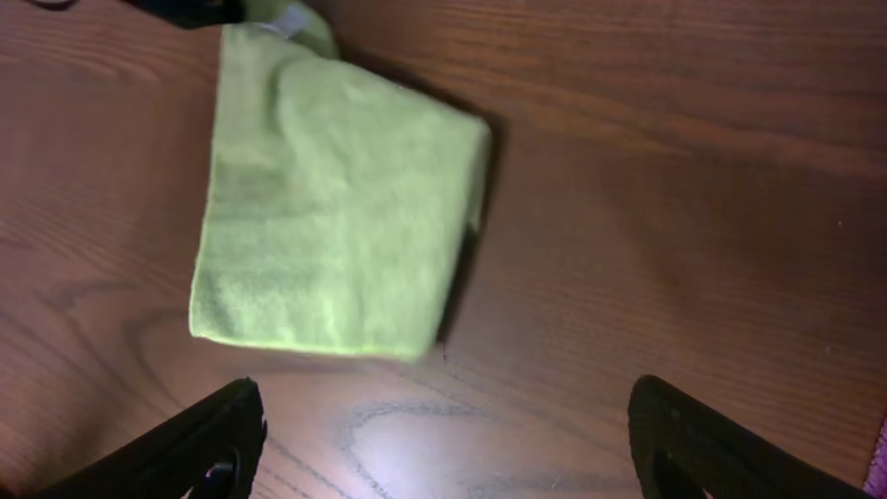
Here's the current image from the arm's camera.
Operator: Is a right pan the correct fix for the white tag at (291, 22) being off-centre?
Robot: no
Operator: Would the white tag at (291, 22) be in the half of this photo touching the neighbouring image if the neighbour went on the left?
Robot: yes
